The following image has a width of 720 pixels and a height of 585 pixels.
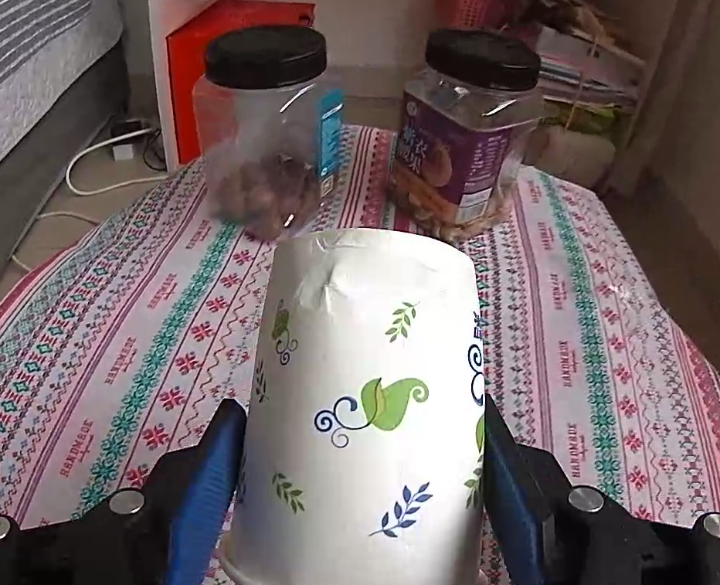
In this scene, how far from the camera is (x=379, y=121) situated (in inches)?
44.45

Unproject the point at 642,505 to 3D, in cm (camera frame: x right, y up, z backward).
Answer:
(18.6, -14.0, -25.0)

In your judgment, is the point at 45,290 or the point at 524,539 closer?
the point at 524,539

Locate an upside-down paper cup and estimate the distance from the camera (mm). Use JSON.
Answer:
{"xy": [362, 421], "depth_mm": 90}

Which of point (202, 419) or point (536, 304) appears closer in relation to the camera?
point (202, 419)

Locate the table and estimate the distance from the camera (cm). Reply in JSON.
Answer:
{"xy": [96, 367], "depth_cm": 29.1}

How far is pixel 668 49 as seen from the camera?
0.72m

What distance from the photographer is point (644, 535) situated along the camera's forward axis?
0.07m

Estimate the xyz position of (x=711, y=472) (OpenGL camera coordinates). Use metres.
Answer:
(0.263, -0.135, -0.265)

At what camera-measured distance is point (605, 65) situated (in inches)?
31.16

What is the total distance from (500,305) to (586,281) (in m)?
0.09

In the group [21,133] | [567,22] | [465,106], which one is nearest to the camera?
[465,106]

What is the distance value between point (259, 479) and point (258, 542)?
0.01m

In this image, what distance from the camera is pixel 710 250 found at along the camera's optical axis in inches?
30.64

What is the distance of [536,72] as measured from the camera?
12.62 inches

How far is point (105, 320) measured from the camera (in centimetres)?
32.2

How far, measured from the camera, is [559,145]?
86.3 cm

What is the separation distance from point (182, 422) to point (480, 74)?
1.020ft

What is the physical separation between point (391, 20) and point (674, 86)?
2.320 feet
